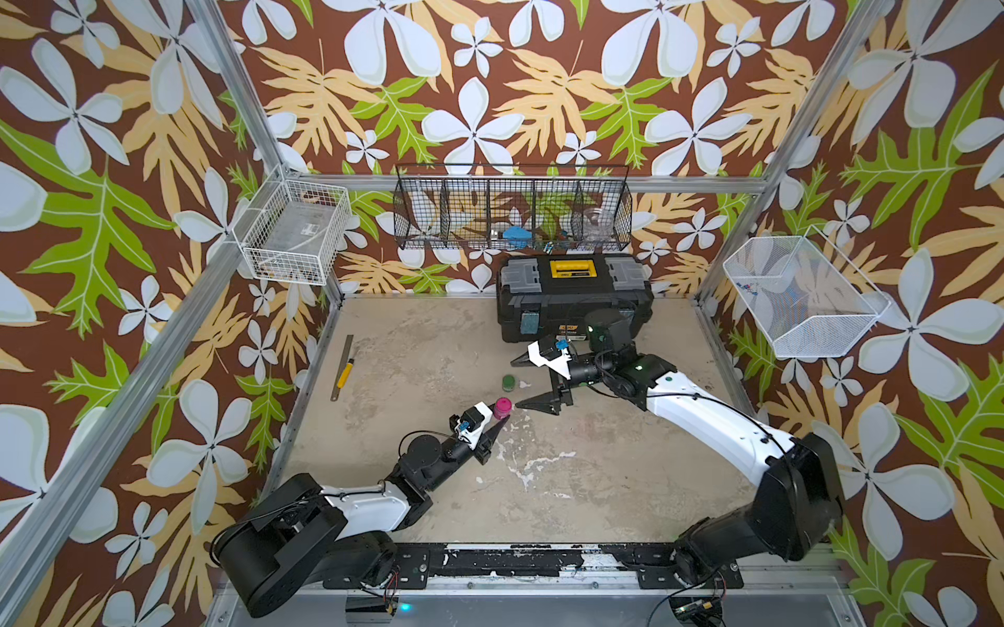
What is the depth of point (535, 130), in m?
0.86
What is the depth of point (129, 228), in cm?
55.7
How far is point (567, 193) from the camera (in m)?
0.95
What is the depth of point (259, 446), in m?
0.88
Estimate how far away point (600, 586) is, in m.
0.74
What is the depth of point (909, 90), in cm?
63.0
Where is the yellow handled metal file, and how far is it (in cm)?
(348, 364), 105.6 cm
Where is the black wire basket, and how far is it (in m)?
(491, 207), 0.991 m
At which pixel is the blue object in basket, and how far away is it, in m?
(520, 237), 0.959 m
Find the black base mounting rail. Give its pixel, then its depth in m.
(654, 566), 0.757 m
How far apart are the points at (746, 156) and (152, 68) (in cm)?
118.1
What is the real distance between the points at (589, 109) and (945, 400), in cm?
79.6
